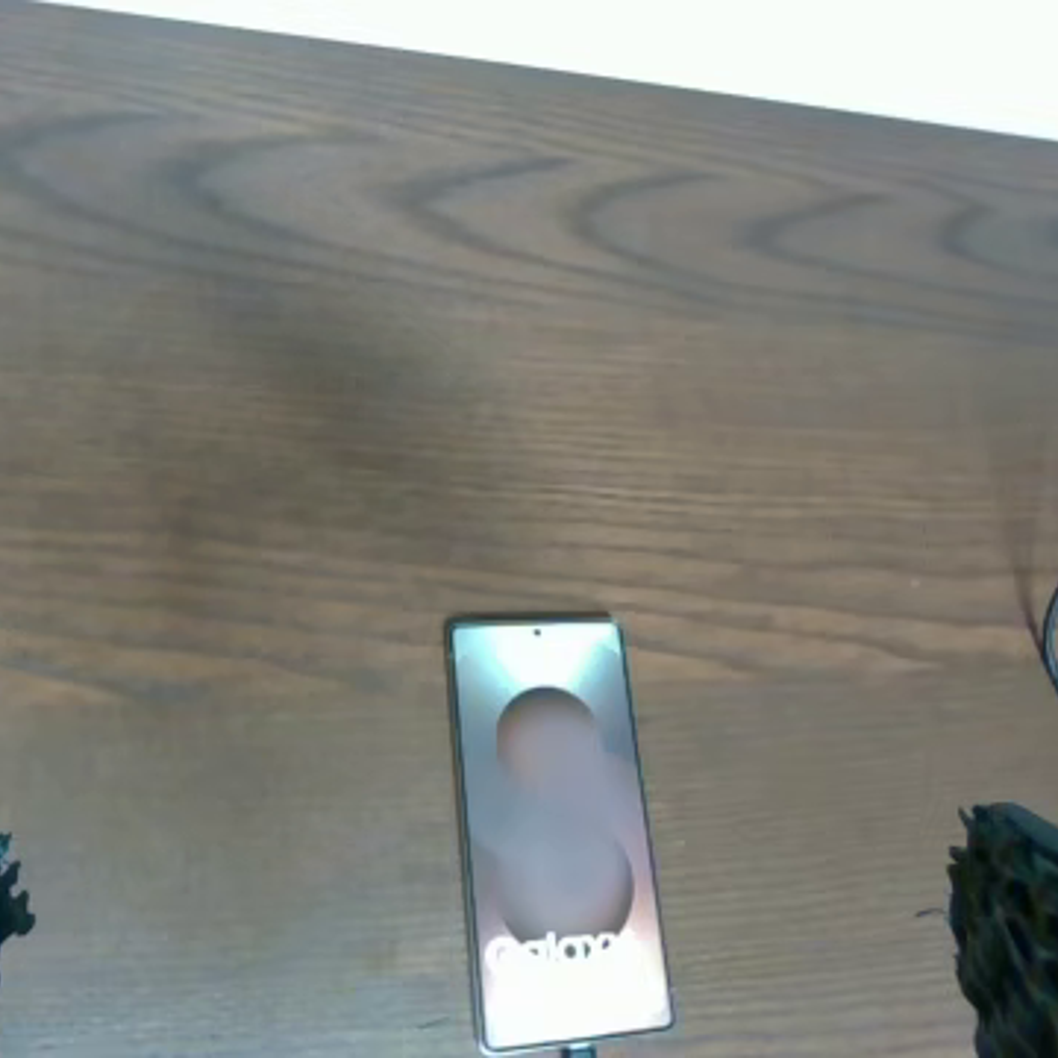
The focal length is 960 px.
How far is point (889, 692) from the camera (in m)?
0.447
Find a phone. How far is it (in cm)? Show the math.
Pixel: (571, 980)
Endpoints: (461, 837), (645, 817)
Apparent size = √((645 - 461)² + (837 - 817)²) = 185 px
Actual size ≈ 7.6 cm
Depth = focal length · actual size / apparent size = 960 · 7.6 / 185 = 39.4 cm
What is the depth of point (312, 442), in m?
0.419
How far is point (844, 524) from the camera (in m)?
0.475
